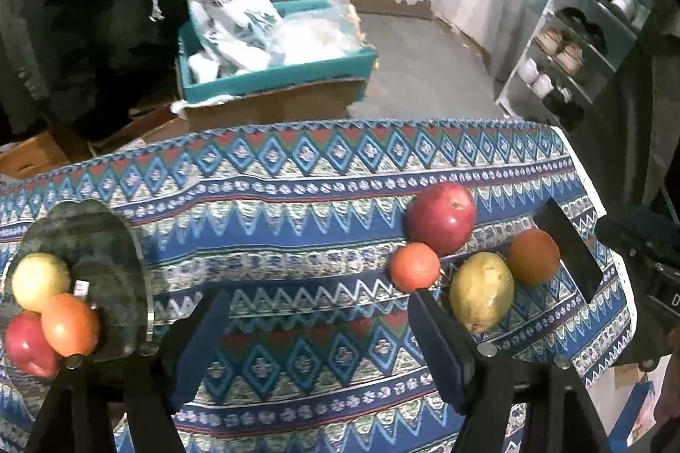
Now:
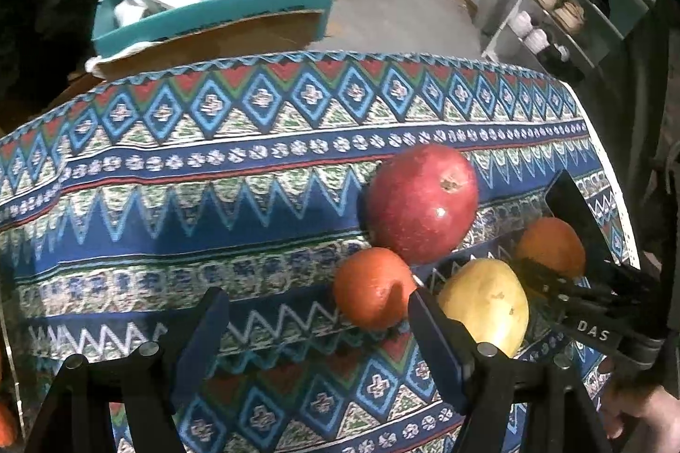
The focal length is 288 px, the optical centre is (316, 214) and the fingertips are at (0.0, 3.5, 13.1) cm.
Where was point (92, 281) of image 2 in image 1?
[228, 261]
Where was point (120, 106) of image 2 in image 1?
[241, 147]
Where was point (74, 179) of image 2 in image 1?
[210, 193]
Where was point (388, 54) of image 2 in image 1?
[418, 121]
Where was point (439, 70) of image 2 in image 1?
[452, 131]
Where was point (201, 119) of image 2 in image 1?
[300, 162]
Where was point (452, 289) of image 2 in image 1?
[461, 275]
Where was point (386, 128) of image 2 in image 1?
[418, 173]
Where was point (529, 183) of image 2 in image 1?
[520, 208]
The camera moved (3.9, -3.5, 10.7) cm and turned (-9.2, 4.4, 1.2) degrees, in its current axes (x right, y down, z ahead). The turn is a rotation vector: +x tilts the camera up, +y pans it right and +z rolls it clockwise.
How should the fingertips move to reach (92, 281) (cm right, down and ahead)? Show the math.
Match in image 1: (228, 261)
Lens distortion: too large to triangulate
Estimated depth ≈ 12.7 cm
Right of the camera ≈ -13.2 cm
Down from the camera ≈ 4.0 cm
From the fingertips = (right, down, depth) - fingertips = (-13.2, 4.0, 12.7) - (0.0, 3.5, 13.1) = (-13.2, 0.5, -0.4) cm
Between the fingers? no
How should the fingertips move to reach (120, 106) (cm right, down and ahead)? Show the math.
Match in image 1: (241, 147)
Lens distortion: too large to triangulate
Estimated depth ≈ 16.3 cm
Right of the camera ≈ -14.3 cm
Down from the camera ≈ -7.8 cm
From the fingertips = (right, down, depth) - fingertips = (-14.3, -7.8, 16.3) - (0.0, 3.5, 13.1) = (-14.3, -11.3, 3.2) cm
Between the fingers? no
